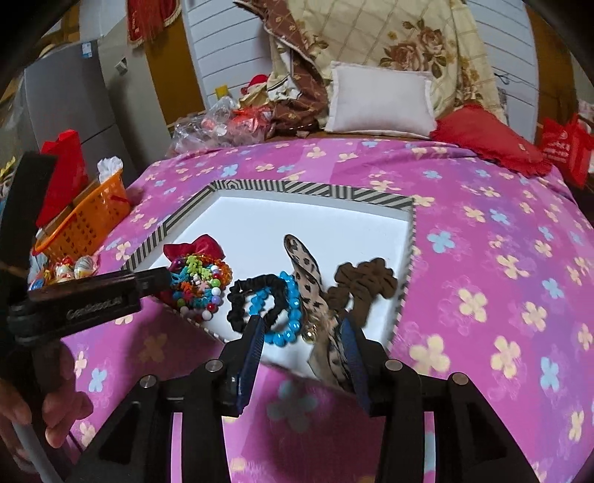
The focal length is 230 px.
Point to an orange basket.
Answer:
[89, 219]

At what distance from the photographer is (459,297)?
0.18 metres

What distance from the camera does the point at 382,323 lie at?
18.2 centimetres

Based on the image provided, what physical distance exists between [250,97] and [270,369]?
1030mm

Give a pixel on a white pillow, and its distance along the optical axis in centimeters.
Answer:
[379, 100], 62.8 centimeters

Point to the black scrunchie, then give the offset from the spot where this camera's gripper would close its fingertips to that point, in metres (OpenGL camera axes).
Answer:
[235,304], offset (-0.059, -0.001, -0.074)

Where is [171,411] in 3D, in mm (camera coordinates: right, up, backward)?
(-46, -53, -61)

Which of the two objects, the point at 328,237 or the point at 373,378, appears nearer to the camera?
the point at 373,378

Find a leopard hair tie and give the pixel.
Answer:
(308,275)

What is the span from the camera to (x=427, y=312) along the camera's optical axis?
182 millimetres

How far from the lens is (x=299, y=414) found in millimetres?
143

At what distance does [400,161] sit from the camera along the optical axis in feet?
1.28

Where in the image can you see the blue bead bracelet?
(286, 323)

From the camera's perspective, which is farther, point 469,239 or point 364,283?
point 469,239

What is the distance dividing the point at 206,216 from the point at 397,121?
690 millimetres

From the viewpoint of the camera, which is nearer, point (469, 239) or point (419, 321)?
point (419, 321)

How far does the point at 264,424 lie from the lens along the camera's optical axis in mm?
140

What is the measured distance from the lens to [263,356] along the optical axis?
0.18m

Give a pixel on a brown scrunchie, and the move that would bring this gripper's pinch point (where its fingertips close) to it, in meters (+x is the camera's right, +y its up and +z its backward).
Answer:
(364, 286), offset (0.052, 0.018, -0.051)

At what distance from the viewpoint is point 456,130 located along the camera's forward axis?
19.21 inches

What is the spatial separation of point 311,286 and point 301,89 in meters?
0.86

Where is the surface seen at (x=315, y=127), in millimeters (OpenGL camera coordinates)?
(62, 510, -744)

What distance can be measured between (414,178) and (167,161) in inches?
31.38
